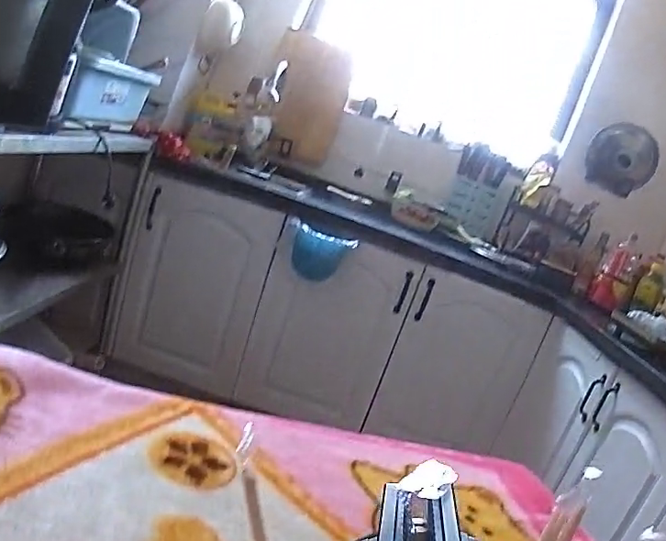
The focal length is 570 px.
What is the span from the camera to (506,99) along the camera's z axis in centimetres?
212.0

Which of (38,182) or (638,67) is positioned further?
(638,67)

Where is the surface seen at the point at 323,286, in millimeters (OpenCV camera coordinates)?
(-27, 44, 1596)

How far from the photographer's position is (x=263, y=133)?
1851mm

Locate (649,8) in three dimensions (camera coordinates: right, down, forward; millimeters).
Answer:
(1250, -1167, 1928)

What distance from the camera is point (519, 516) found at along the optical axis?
2.037ft

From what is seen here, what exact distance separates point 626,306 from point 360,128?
45.62 inches

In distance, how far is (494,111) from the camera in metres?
2.125

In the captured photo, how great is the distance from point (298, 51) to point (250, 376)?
3.855 ft

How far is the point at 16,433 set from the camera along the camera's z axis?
1.536 feet

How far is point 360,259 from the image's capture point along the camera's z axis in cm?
157.6

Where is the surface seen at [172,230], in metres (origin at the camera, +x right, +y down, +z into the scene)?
(-0.463, -0.125, 1.589)

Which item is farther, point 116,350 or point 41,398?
point 116,350

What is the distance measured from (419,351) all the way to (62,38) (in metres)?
1.260

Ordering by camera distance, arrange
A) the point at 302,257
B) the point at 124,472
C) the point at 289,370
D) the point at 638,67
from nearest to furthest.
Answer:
the point at 124,472
the point at 302,257
the point at 289,370
the point at 638,67

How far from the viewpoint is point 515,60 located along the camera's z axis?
2.098 meters

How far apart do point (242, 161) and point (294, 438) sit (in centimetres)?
135.8

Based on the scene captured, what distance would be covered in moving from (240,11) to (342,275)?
1.031m

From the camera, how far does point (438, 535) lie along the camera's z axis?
0.089 m

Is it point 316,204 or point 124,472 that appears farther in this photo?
point 316,204

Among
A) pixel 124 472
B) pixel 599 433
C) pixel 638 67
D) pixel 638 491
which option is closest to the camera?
pixel 124 472

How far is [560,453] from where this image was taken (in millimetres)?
1267

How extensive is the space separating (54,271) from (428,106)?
1.480 metres
